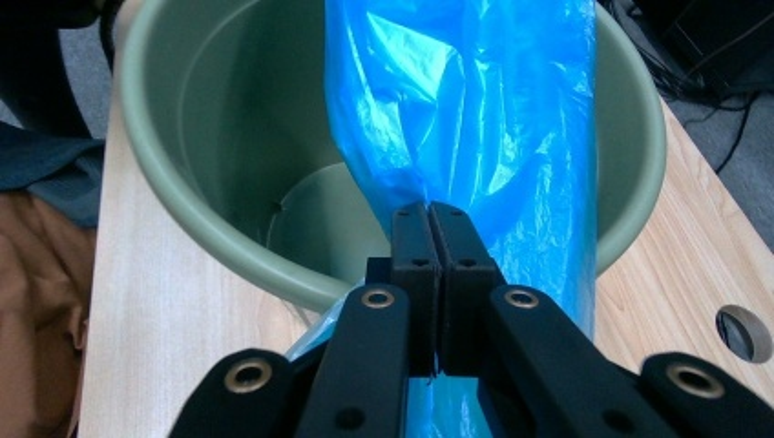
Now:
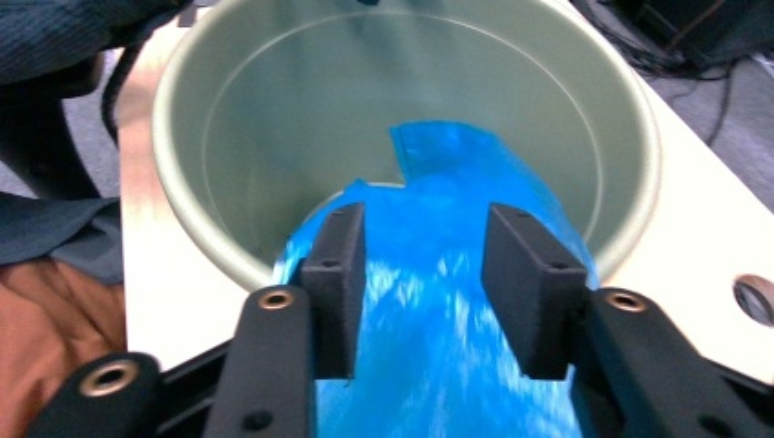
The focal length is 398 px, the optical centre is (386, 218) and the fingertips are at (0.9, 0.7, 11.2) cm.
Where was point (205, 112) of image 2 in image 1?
[182, 70]
